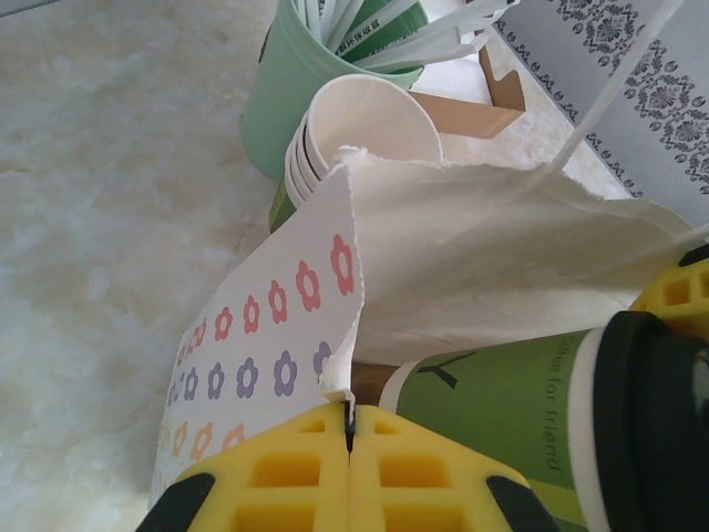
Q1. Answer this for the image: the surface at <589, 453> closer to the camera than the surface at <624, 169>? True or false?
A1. true

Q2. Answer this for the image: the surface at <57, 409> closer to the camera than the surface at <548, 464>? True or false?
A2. false

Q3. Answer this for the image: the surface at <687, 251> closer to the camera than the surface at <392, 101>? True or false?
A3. true

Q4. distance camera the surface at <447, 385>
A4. about 17.4 cm

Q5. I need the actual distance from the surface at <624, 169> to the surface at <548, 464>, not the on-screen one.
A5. about 70.2 cm

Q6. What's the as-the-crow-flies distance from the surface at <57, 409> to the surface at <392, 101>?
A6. about 29.9 cm

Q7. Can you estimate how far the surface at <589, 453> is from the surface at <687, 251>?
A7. about 9.2 cm

